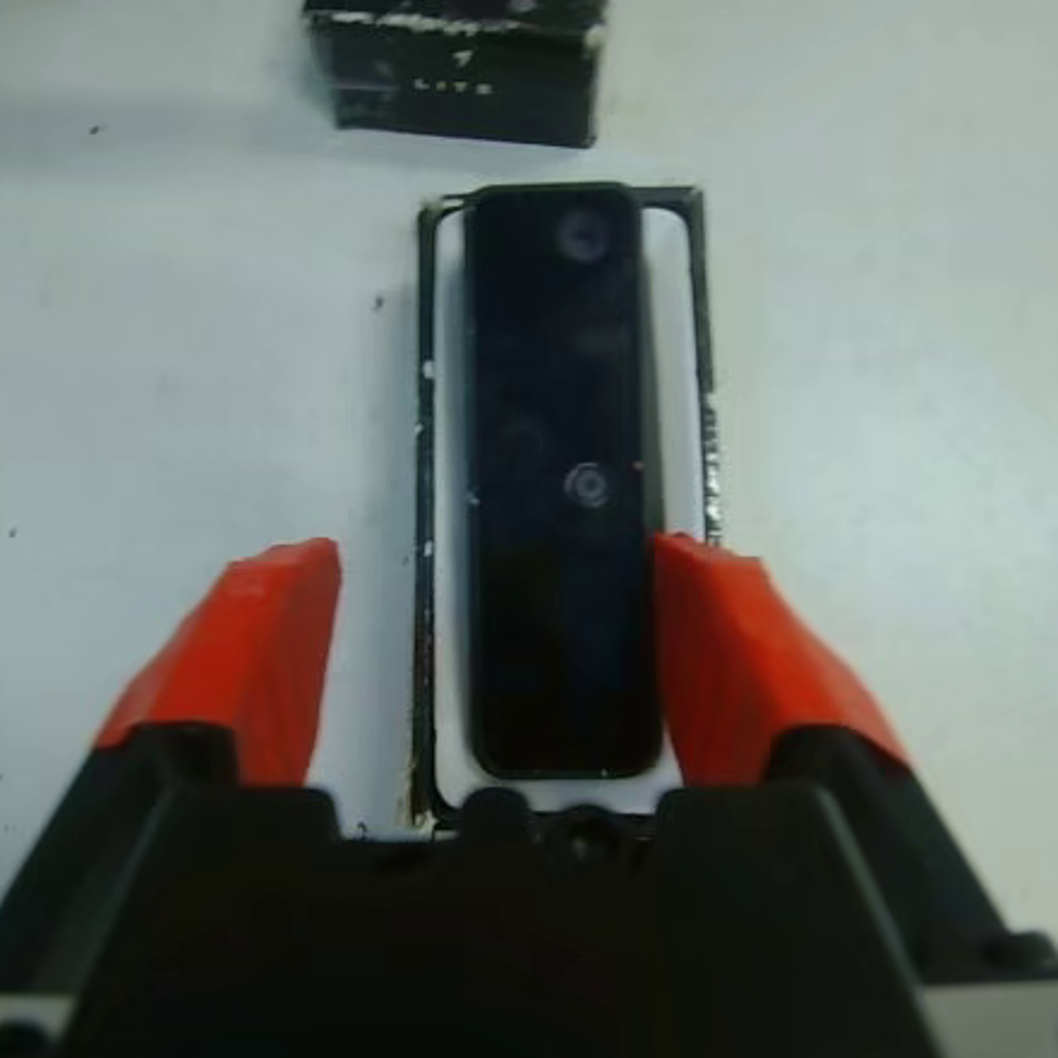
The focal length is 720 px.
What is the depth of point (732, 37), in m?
0.15
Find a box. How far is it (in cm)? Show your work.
Location: (493, 70)
Edge pixels: (325, 74), (598, 74)
Size in the image = 598 − 325 = 273 px
True size ≈ 5.2 cm
Distance = focal length × true size ÷ size in the image = 720 × 5.2 ÷ 273 = 13.7 cm
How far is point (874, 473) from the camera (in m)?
0.14
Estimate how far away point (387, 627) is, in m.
0.14
